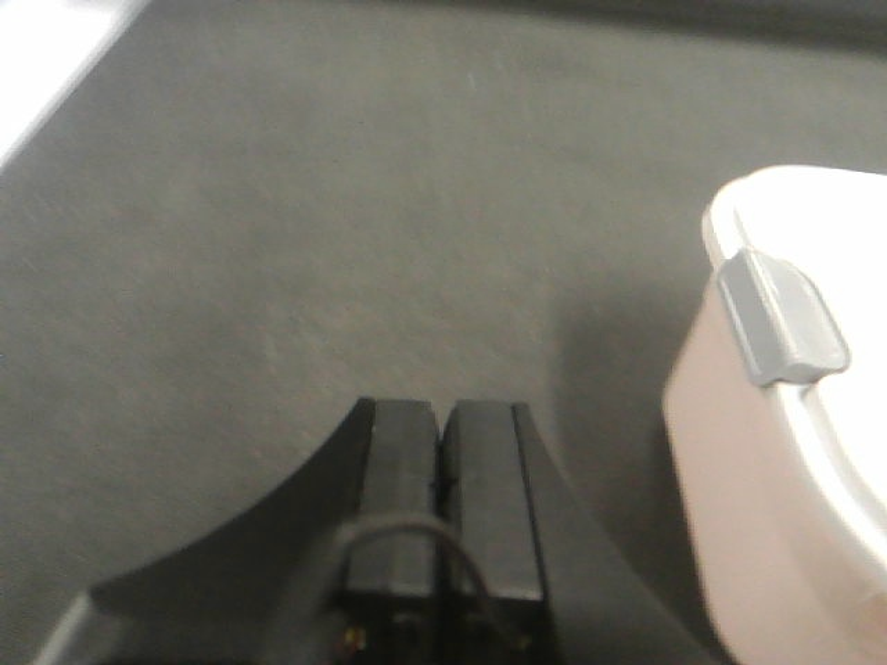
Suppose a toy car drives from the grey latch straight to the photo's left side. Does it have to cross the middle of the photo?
yes
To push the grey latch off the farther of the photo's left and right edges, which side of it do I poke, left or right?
right
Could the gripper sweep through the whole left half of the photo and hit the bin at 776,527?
no
